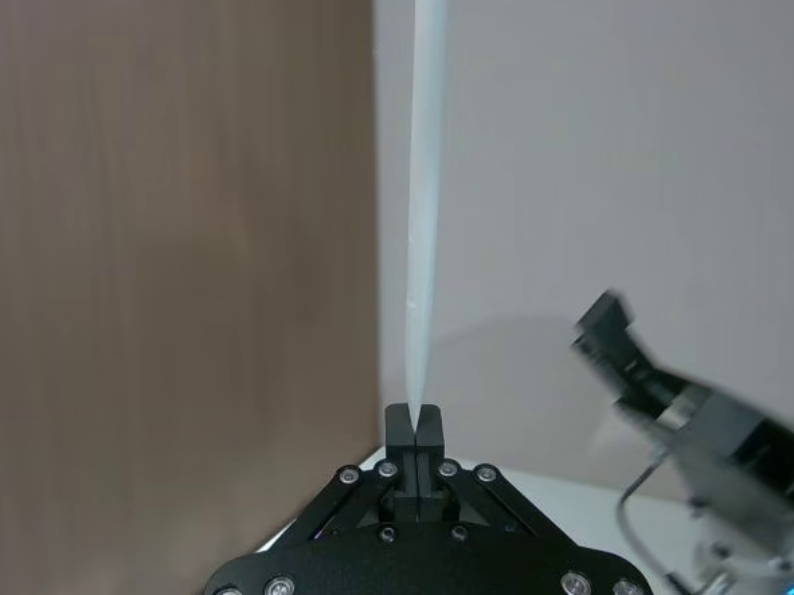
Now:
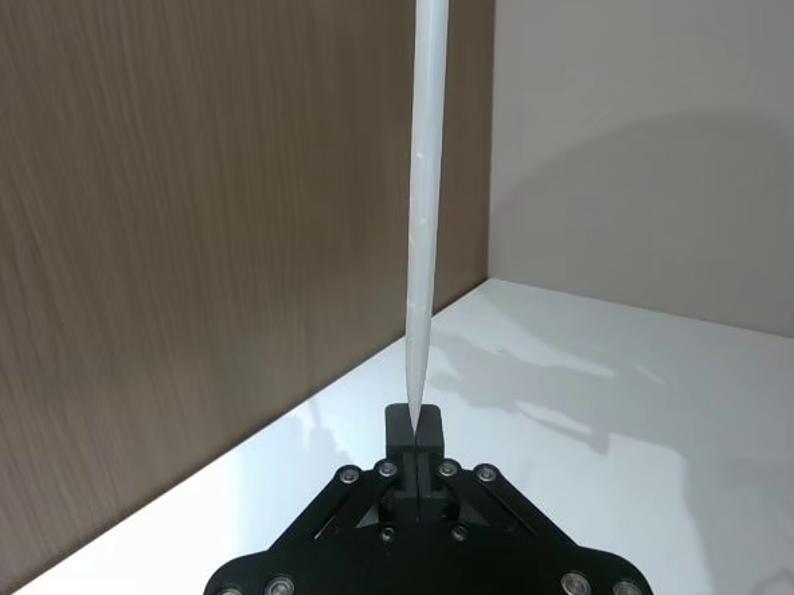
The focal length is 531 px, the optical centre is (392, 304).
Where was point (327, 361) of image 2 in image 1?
[235, 545]
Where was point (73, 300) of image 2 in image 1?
[15, 526]
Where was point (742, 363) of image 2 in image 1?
[586, 518]
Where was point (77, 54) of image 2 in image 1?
[47, 328]
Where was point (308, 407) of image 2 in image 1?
hidden
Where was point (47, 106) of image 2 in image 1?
[18, 371]
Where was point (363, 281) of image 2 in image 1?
[269, 466]
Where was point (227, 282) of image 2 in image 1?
[150, 488]
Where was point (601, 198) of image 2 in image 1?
[469, 378]
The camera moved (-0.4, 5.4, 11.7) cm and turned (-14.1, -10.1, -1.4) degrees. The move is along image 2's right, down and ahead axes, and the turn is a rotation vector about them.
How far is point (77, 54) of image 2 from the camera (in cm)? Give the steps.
In image 1: (47, 328)
Lens distortion: small
With the camera's turn undone = (47, 328) rotated by (14.1, 10.1, 1.4) degrees = (164, 193)
Disparity in y = 193 - 54 = 139 px
Pixels from centre = 193 - 304 = -111 px
Depth = (focal length * move down - pixels from centre * move ahead) / disparity = (531 * 5.4 - (-111) * 11.7) / 139 = (2867.4 - (-1298.7)) / 139 = 4166.1 / 139 = 30.0 cm
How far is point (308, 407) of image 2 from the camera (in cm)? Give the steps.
In image 1: hidden, so can't triangulate
Estimated depth ≈ 49.6 cm
